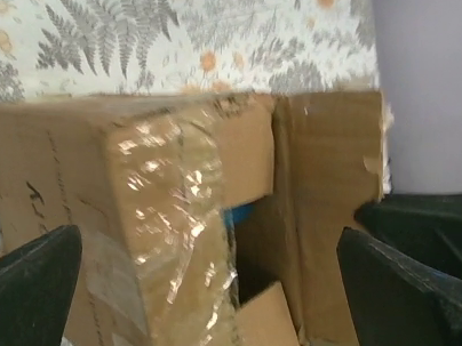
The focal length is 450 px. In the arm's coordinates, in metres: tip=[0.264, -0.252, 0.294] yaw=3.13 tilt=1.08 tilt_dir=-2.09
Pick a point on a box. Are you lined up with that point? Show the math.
Box: pixel (145, 173)
Going straight down, the gripper lands at: (136, 227)
Offset right in the image: about 0.003 m
Offset up in the image: about 0.022 m
Image right, in the arm's axes = (cos(yaw), sin(yaw)) = (cos(3.13), sin(3.13)) = (-1.000, 0.012)
Image up, in the arm's axes = (-sin(yaw), cos(yaw)) = (-0.012, -1.000)
Move = offset right * image right + offset up * image up = 0.003 * (-1.000, 0.012) + 0.022 * (-0.012, -1.000) = (-0.003, -0.022) m
Goal = tip + move = (0.264, -0.252) + (-0.003, -0.022) = (0.261, -0.274) m
Distance to move = sqrt((-0.003)^2 + (-0.022)^2) = 0.022 m
Lined up (within 0.02 m)? 0.022 >= 0.02, so no
